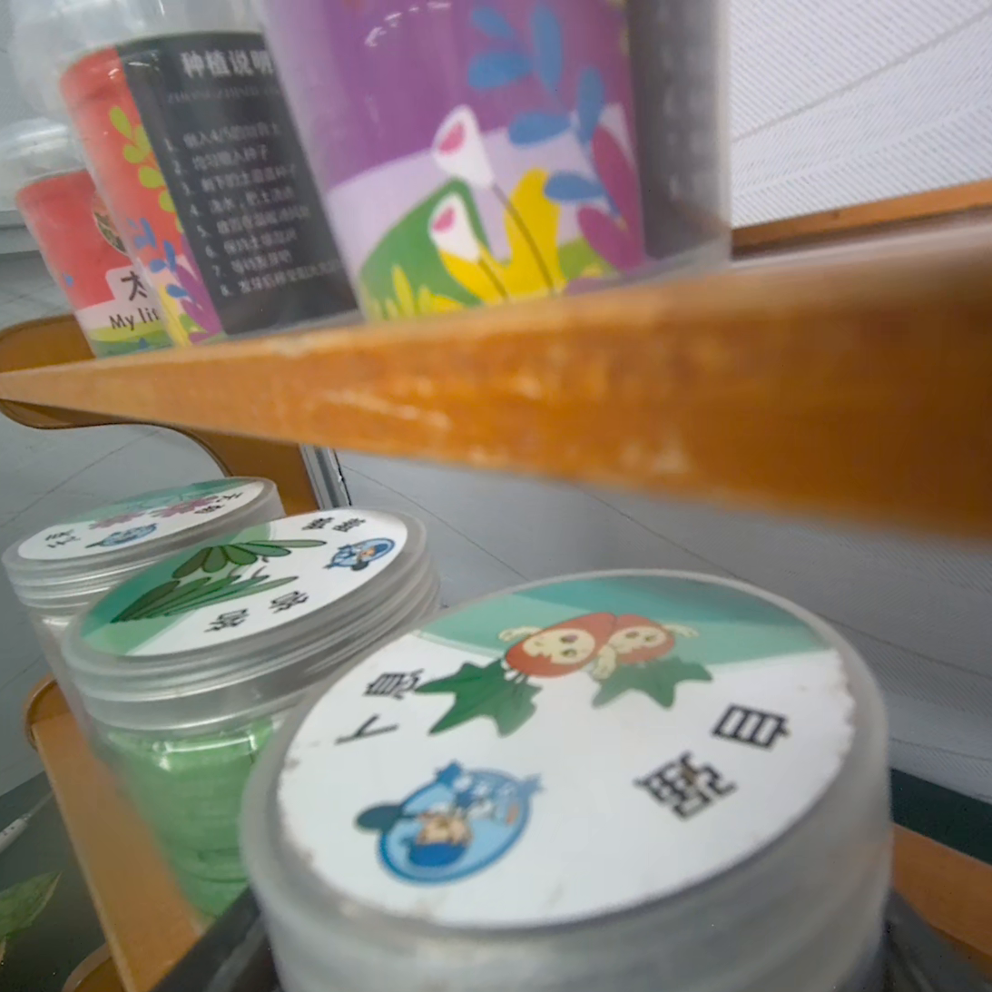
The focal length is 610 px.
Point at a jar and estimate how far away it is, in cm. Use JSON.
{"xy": [565, 819], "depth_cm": 6.3}
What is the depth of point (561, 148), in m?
0.07
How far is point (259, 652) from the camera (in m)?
0.12
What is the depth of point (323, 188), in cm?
8.1
